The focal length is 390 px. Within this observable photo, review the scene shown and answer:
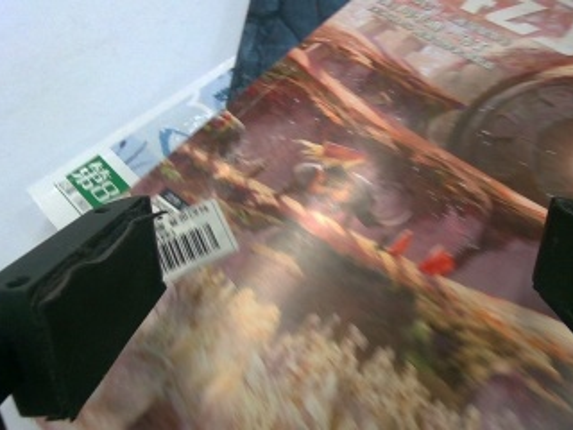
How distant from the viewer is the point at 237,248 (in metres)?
0.117

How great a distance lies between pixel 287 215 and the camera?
0.398 ft

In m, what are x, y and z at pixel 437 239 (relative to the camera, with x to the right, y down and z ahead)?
(0.047, 0.007, 0.116)

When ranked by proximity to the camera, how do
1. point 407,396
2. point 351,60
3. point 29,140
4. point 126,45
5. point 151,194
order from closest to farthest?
point 407,396
point 151,194
point 351,60
point 29,140
point 126,45

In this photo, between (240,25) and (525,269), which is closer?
(525,269)

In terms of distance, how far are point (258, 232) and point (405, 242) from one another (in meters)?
0.045

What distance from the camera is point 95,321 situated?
0.071 m

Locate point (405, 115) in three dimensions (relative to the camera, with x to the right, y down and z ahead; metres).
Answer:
(0.044, -0.036, 0.139)

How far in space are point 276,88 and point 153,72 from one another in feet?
0.278

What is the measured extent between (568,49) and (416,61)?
0.220 ft

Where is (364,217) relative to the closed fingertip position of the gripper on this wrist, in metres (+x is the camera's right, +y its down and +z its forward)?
(0.004, -0.001, 0.010)

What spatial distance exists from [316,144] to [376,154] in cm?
2.1

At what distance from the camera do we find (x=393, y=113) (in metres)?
0.140

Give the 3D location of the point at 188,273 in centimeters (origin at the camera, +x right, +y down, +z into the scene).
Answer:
(-2.7, 1.7, 11.4)

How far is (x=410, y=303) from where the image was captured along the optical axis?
107 mm

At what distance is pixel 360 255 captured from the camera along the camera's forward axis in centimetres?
11.4

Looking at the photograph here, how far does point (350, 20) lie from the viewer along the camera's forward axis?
165mm

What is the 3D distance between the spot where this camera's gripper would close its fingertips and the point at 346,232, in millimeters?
9

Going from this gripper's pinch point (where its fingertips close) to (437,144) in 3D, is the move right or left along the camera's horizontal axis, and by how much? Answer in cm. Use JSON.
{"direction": "right", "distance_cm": 3.3}

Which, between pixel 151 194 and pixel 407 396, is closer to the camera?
pixel 407 396

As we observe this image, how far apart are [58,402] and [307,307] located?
0.061 m

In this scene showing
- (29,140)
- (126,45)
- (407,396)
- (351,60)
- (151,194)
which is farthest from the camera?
(126,45)

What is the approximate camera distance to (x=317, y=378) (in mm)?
99

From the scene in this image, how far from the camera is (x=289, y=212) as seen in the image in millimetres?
122

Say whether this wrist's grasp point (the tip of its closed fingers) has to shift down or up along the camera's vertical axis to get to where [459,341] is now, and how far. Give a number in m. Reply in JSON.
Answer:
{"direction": "down", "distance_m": 0.033}

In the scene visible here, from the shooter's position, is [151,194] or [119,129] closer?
[151,194]

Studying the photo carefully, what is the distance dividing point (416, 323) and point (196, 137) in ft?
0.307
